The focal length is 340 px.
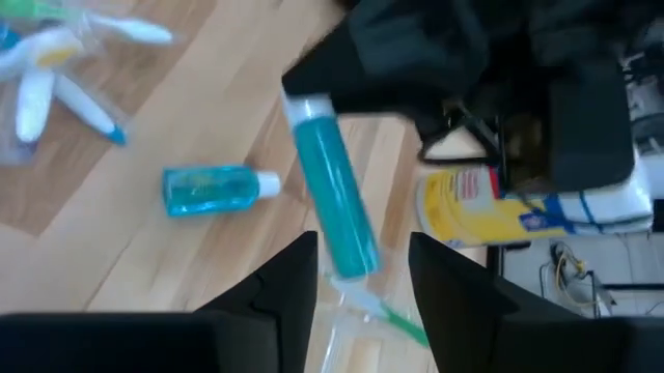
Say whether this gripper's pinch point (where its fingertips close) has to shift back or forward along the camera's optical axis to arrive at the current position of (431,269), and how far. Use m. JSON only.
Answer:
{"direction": "back", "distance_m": 0.023}

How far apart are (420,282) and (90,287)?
0.212m

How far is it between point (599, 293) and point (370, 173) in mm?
3798

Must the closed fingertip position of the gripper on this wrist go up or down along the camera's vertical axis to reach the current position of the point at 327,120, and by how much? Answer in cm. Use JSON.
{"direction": "up", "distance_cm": 4.7}

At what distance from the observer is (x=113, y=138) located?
231 millimetres

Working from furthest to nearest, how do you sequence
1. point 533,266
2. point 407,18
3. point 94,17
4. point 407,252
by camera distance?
1. point 533,266
2. point 407,252
3. point 94,17
4. point 407,18

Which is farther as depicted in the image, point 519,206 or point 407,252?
point 407,252

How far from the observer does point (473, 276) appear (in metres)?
0.074

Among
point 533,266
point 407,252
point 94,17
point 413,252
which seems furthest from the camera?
point 533,266

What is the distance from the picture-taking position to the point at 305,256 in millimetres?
85

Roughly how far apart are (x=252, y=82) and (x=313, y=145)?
0.208 m

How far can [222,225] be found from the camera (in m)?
0.271

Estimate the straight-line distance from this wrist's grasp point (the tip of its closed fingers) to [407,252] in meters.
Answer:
0.313

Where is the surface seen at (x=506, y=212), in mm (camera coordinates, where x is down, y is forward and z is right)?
(27, 347, 181)

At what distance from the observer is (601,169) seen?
0.137 m

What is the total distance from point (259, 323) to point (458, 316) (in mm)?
45

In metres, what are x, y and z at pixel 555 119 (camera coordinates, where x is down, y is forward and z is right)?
(-0.029, 0.141, 0.094)

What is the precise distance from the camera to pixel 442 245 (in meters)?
0.095

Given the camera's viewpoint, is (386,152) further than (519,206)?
Yes

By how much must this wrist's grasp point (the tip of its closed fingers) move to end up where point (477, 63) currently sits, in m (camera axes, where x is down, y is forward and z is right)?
(-0.062, 0.008, 0.041)

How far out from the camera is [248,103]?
0.313m

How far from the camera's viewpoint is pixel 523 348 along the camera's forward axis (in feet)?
0.171

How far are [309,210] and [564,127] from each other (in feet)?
0.749

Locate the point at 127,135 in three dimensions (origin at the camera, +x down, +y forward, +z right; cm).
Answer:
(-3.8, 24.1, -14.7)

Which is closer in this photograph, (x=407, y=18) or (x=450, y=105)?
(x=407, y=18)

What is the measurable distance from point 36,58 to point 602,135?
289 mm

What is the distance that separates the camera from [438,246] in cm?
9.4
